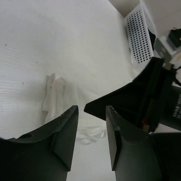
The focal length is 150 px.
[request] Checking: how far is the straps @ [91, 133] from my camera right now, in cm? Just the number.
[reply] 34.8
